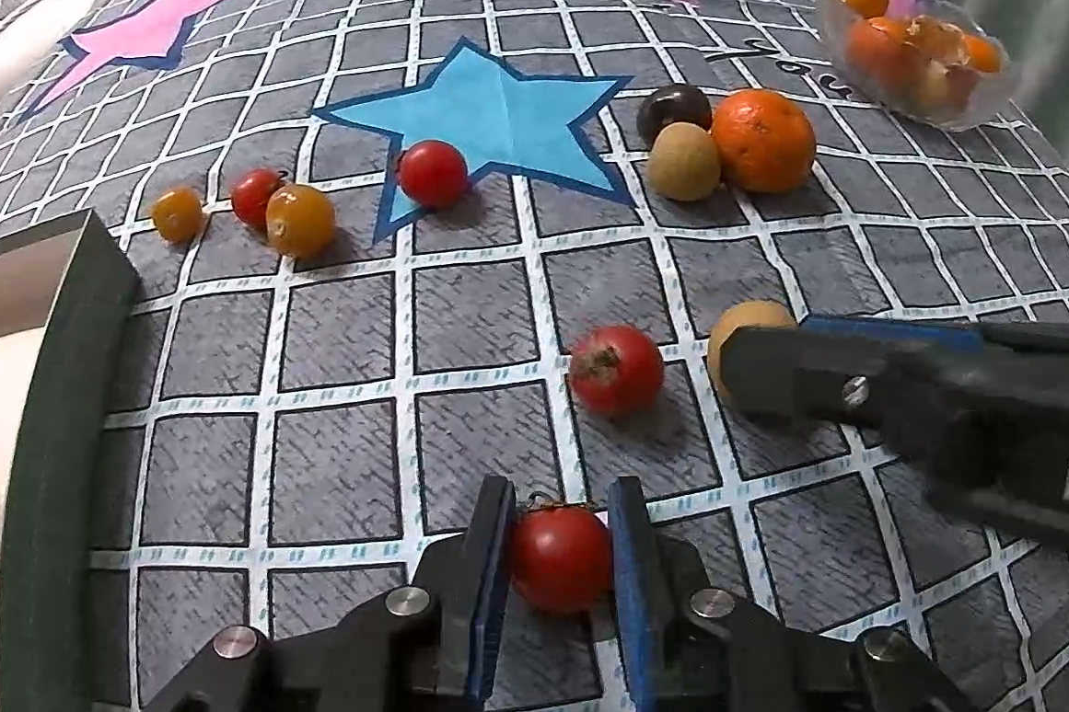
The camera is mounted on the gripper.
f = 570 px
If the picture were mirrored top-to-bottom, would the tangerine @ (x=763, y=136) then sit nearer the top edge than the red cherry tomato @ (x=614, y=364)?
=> no
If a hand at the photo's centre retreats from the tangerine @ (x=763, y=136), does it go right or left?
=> left
